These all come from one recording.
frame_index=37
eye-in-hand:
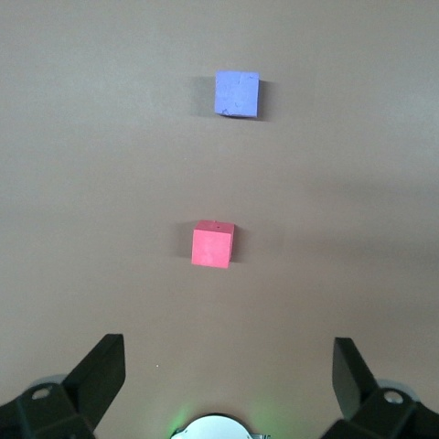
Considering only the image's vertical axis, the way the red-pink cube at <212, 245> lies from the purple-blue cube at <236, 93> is down.
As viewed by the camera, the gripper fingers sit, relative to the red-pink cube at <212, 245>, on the right.
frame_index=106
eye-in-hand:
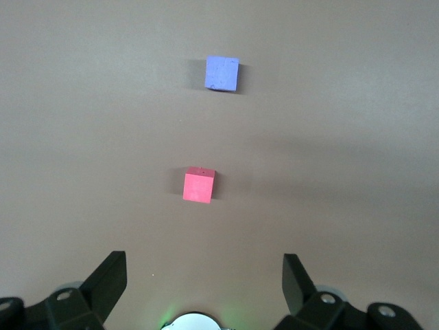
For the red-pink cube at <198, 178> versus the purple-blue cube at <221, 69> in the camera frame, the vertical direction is down.
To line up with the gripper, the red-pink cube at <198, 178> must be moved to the right in this image.
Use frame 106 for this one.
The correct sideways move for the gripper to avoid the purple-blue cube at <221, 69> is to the left.
